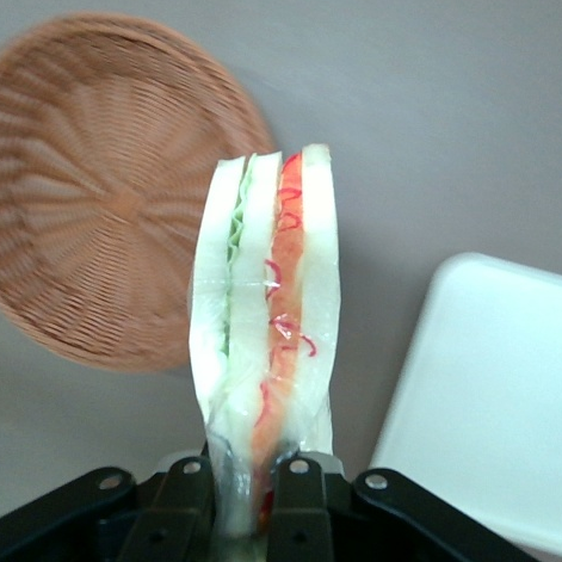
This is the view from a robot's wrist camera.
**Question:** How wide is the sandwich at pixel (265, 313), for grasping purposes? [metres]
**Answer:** I'd say 0.048 metres.

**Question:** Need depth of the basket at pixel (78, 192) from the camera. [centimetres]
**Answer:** It's roughly 42.7 centimetres from the lens.

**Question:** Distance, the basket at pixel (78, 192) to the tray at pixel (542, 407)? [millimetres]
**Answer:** Just about 479 millimetres.

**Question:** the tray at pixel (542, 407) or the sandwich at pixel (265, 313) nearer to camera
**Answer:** The sandwich.

